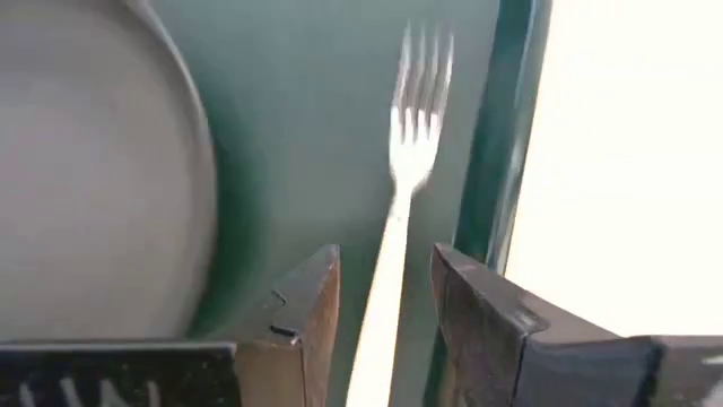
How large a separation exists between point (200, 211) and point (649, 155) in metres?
0.20

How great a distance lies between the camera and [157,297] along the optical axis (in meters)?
0.17

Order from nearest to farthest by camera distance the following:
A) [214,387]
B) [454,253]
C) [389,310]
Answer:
[214,387] < [454,253] < [389,310]

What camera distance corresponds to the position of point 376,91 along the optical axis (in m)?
0.17

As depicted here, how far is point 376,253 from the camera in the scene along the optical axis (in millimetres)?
164

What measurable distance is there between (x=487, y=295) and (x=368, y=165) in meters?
0.10

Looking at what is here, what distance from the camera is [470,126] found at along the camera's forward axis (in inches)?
6.40

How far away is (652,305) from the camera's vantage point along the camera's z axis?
0.14m

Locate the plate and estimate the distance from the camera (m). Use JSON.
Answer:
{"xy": [92, 170], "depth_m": 0.191}

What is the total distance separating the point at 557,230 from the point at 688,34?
0.10m

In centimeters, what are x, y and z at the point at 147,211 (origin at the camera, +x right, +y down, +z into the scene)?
(-10.7, 0.4, 18.0)

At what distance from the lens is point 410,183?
16.3 centimetres

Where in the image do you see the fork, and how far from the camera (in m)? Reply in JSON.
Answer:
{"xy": [412, 124], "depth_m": 0.166}

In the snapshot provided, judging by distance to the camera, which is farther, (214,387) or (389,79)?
(389,79)

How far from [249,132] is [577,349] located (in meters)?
0.17

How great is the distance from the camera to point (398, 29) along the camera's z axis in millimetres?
175

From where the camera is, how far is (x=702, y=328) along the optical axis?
5.43 inches

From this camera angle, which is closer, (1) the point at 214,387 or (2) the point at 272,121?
(1) the point at 214,387

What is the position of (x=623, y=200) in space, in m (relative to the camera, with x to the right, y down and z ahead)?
(0.107, -0.001, 0.148)
